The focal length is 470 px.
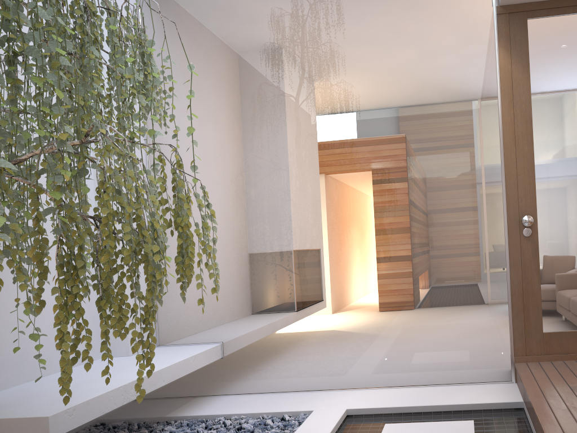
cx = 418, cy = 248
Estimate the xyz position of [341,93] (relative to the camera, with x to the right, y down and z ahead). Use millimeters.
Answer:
(-594, -1101, 3363)

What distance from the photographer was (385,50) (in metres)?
3.33

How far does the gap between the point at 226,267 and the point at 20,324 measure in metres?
1.18

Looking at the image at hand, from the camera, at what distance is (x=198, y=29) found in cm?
345

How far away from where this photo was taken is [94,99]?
4.31 ft

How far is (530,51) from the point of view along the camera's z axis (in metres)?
3.25

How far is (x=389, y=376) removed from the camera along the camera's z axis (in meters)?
3.36

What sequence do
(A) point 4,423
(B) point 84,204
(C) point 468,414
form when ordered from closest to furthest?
(B) point 84,204, (A) point 4,423, (C) point 468,414

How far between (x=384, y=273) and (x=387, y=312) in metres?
0.28

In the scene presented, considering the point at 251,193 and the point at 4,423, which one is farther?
the point at 251,193

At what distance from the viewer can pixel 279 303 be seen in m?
3.42

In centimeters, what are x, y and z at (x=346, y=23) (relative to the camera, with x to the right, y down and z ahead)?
(-57, -159, 336)

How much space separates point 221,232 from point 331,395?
4.71 feet

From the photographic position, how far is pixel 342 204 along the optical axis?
11.1ft

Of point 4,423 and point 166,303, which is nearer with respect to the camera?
point 4,423

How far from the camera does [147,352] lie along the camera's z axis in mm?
1425

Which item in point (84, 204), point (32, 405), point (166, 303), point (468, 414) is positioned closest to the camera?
point (84, 204)

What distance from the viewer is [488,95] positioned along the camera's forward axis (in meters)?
3.28

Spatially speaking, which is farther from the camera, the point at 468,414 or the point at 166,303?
the point at 166,303

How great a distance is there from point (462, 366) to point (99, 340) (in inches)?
97.4

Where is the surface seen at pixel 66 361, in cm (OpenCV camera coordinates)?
(-95, 30, 127)

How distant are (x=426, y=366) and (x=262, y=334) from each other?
1208 mm

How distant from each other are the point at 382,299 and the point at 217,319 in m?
1.23
